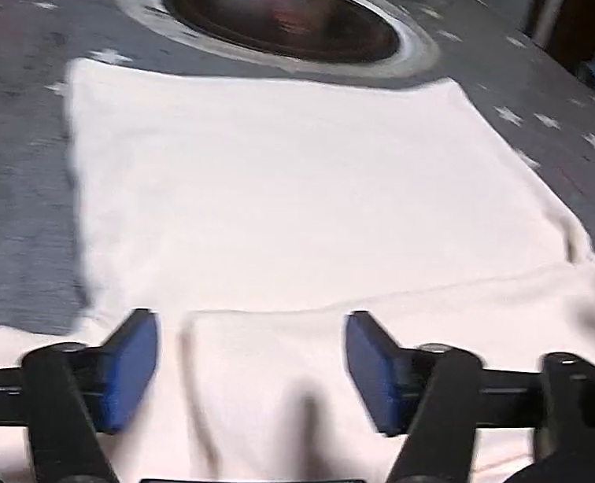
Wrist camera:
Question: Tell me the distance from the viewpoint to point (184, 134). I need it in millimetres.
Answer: Point (184, 134) sits about 308 millimetres away.

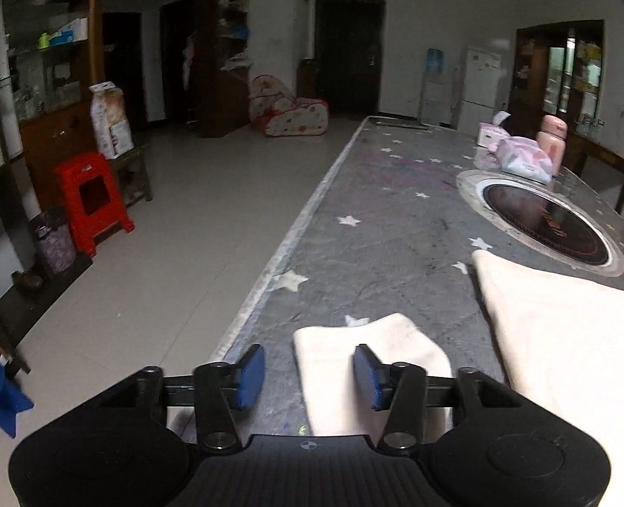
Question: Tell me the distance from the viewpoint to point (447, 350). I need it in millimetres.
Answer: Point (447, 350) sits about 176 millimetres away.

